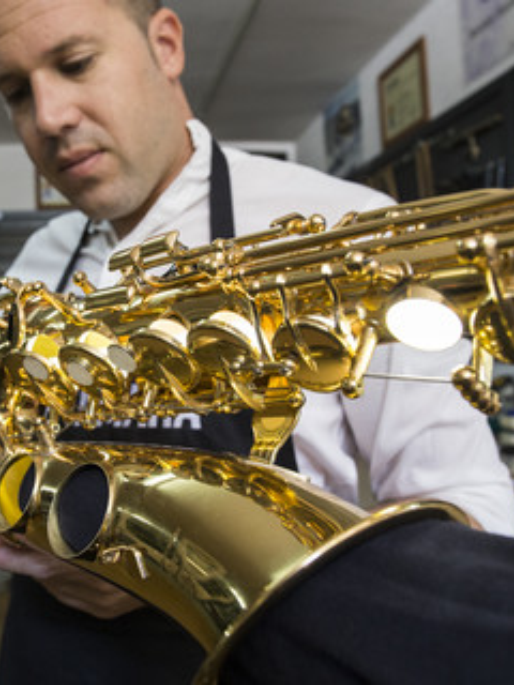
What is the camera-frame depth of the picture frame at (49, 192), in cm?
451.6
